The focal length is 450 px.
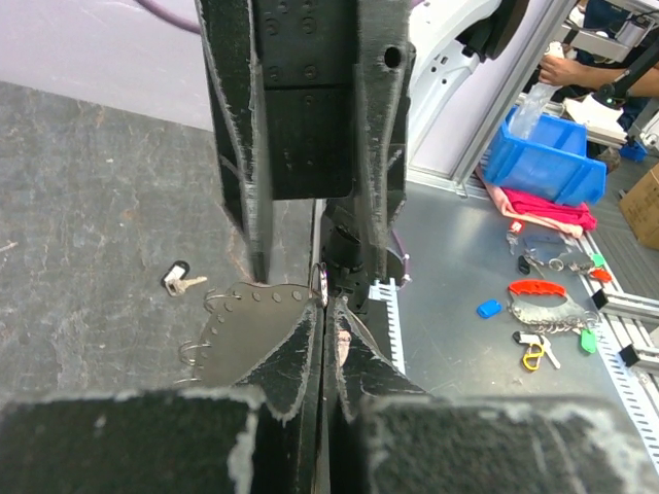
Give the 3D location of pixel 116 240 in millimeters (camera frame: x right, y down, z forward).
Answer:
(-282, -9, 588)

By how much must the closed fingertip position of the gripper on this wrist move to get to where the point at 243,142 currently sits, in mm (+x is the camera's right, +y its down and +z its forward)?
(-28, -55, 3)

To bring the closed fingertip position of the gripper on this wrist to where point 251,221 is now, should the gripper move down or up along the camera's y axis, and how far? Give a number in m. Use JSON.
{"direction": "up", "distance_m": 0.027}

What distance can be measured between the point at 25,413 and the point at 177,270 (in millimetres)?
571

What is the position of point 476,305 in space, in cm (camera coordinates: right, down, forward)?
(22.7, 9.0, 68.7)

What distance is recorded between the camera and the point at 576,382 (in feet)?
2.07

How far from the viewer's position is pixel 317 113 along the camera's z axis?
7.62 inches

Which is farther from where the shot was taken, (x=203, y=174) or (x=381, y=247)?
(x=203, y=174)

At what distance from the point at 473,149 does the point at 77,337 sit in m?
0.74

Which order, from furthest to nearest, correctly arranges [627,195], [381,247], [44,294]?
1. [627,195]
2. [44,294]
3. [381,247]

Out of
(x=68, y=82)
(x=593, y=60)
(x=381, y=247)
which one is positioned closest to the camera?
(x=381, y=247)

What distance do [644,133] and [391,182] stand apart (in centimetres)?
469.6

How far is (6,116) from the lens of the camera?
27.44 inches

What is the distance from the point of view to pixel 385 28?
0.16 metres

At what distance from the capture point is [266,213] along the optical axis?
15.0 centimetres

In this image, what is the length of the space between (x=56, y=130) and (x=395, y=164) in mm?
705

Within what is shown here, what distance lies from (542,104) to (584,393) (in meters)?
0.55

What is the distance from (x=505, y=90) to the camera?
2.613 ft

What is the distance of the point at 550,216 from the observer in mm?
896

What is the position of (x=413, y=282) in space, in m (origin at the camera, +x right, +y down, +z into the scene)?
(0.129, 0.055, 0.685)

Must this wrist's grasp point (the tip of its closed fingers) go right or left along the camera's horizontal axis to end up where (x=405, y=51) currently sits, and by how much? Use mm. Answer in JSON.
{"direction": "right", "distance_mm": 29}

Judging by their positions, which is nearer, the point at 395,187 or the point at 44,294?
the point at 395,187

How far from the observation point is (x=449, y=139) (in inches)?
34.49

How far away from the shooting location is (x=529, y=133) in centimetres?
89.9

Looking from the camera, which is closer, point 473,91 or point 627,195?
point 473,91

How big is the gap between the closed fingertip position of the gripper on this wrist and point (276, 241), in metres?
0.53

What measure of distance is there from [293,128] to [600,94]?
1.38 meters
